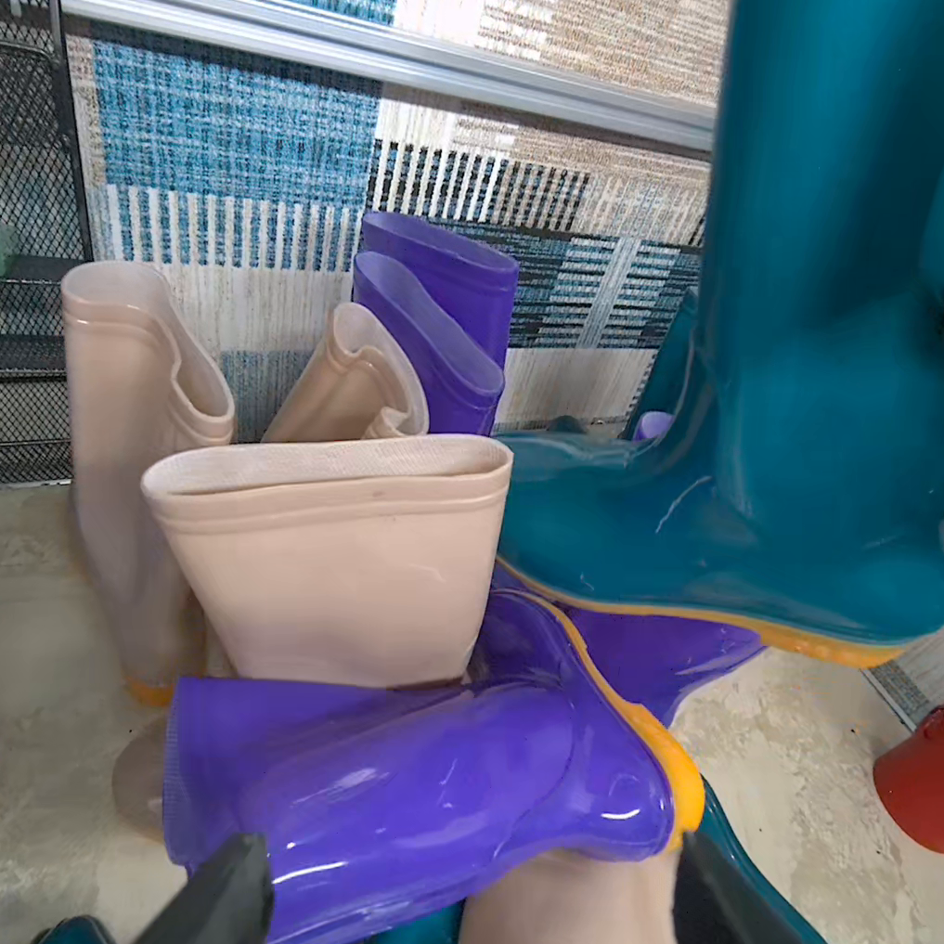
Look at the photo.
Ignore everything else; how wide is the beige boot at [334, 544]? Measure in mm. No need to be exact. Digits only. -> 153
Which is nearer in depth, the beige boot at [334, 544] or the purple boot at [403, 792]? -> purple boot
